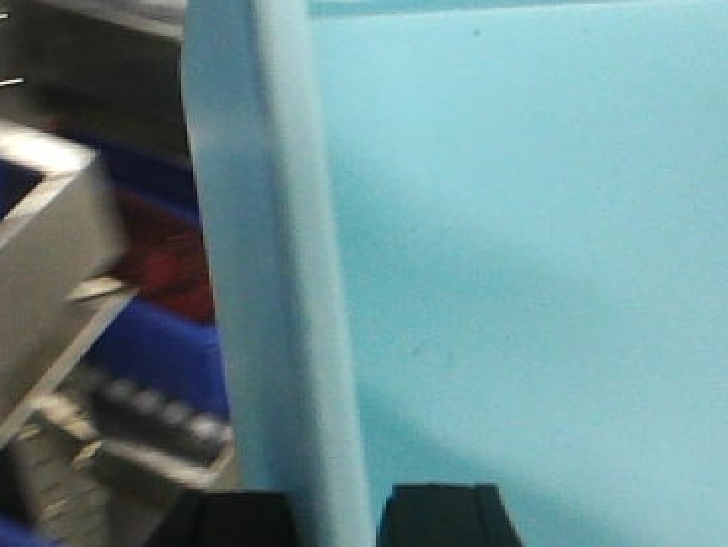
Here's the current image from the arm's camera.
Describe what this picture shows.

A close view of a light-blue plastic surface with a raised edge fills the right side, with dark gripper tips at the bottom and blurry grey, deep-blue and dark-red items on the left.

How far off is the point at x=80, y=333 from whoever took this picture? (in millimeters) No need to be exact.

494 mm

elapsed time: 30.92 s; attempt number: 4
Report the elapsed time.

The elapsed time is 30.92 s.

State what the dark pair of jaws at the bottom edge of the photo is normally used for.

Gripping and holding objects

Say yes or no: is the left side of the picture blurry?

Yes, it is blurry.

